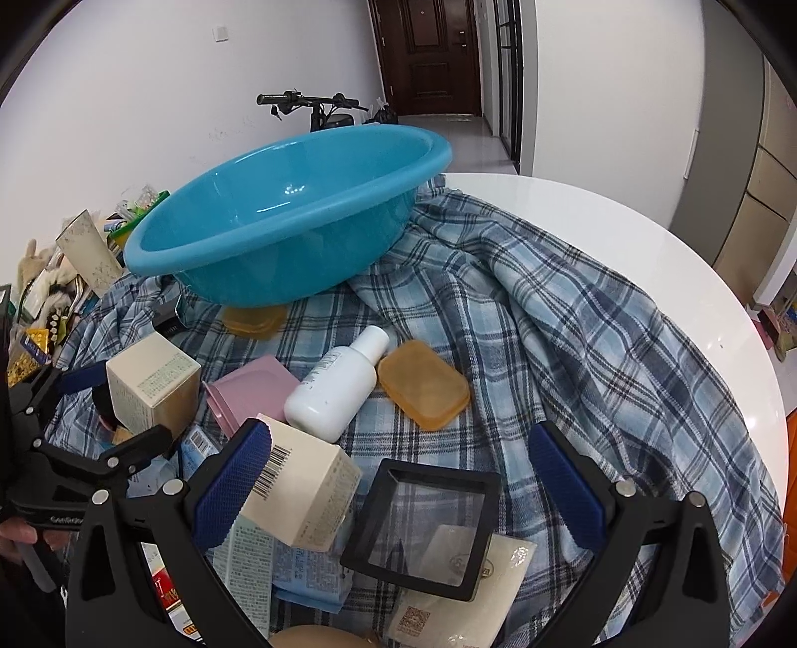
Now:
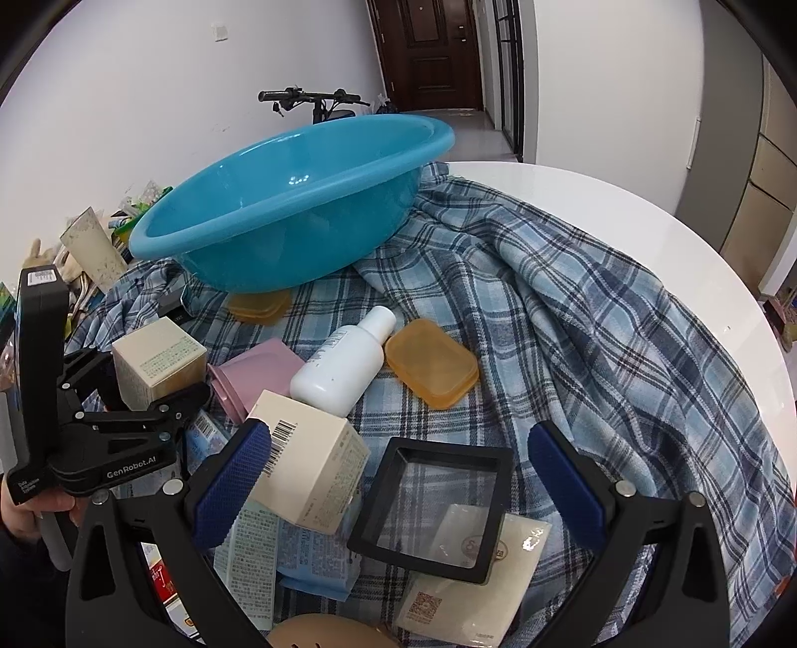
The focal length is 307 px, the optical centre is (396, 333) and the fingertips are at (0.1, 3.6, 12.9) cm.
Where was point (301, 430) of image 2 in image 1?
[295, 456]
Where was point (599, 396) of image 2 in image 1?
[588, 420]
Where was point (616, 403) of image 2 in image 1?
[604, 428]
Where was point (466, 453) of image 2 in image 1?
[455, 476]
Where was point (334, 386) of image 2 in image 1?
[327, 408]
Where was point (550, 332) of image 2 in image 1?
[541, 356]
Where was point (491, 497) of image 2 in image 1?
[479, 517]
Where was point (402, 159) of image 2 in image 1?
[400, 178]
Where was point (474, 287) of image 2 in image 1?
[467, 309]
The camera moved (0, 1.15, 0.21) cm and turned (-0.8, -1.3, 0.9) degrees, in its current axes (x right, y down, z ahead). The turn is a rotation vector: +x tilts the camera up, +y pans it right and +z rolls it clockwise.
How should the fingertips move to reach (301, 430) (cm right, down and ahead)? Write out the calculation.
In image 1: (295, 456)
Lens distortion: too large to triangulate
Estimated depth ~ 12.3 cm
Right of the camera ~ -4.1 cm
Down from the camera ~ 4.2 cm
Offset = (right, down, depth) - fingertips = (-4.1, 4.2, 12.3) - (0.1, 3.6, 12.9) = (-4.2, 0.6, -0.6) cm
Would the fingertips close on that exact spot? maybe
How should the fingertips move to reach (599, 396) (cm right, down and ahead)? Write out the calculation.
In image 1: (588, 420)
Lens distortion: too large to triangulate
Estimated depth ~ 14.7 cm
Right of the camera ~ 11.8 cm
Down from the camera ~ 3.6 cm
Offset = (right, down, depth) - fingertips = (11.8, 3.6, 14.7) - (0.1, 3.6, 12.9) = (11.7, 0.0, 1.8) cm
Would the fingertips close on that exact spot? no
